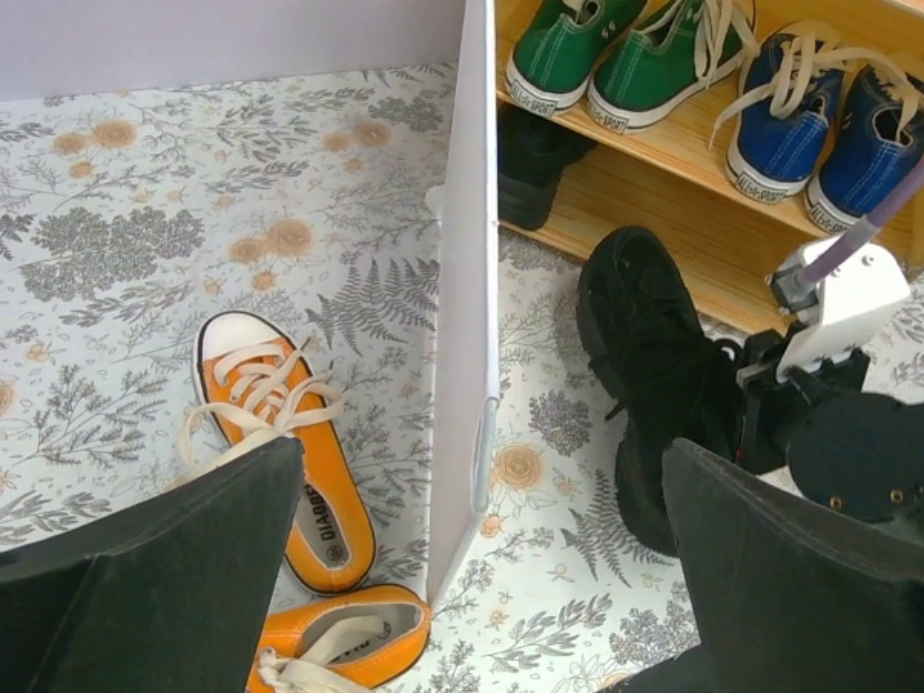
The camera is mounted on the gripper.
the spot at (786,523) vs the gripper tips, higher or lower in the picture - lower
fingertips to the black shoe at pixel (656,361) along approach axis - 217 mm
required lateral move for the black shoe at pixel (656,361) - right
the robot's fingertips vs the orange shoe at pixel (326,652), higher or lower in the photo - higher
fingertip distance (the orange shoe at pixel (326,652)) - 292 mm
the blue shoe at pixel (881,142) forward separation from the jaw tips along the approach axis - 320 mm
